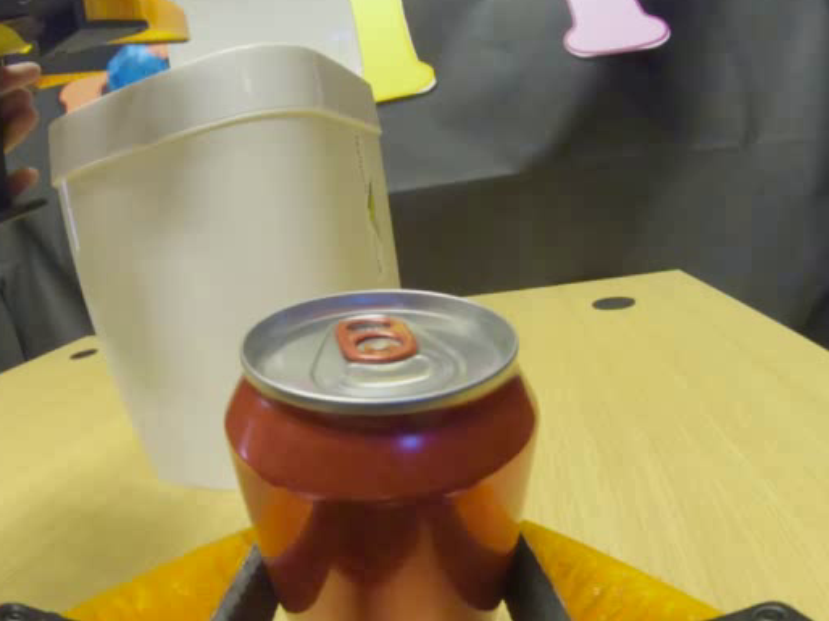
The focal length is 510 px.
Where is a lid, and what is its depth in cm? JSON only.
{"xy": [379, 352], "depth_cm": 9.6}
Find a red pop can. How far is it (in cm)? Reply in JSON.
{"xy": [379, 416], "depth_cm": 8.3}
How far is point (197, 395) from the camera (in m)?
0.305
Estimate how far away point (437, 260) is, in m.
0.818
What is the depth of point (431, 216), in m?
0.798
